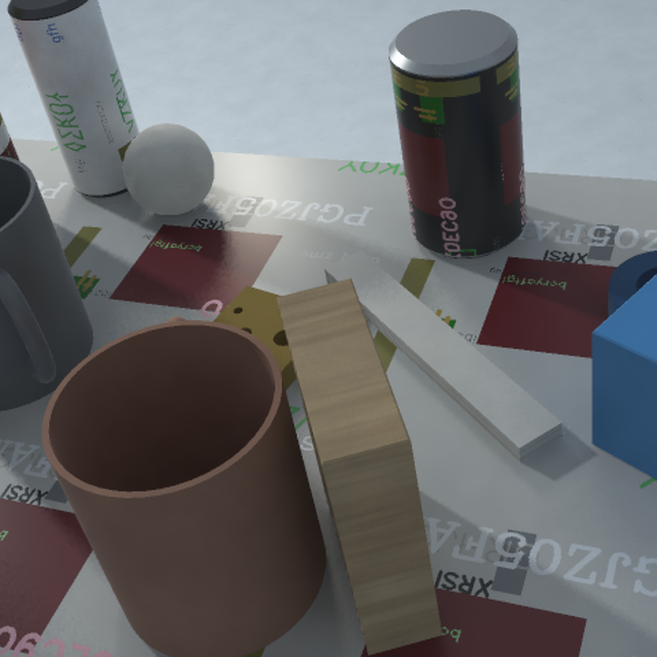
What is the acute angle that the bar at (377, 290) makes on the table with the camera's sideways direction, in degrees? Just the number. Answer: 59
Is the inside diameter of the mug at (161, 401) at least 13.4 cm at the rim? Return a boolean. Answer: False
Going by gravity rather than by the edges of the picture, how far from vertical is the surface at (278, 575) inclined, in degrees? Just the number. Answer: 0
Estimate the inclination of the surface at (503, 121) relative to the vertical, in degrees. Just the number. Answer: 0
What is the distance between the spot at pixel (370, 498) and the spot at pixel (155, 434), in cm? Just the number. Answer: 13.6
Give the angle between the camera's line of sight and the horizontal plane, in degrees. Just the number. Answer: 41
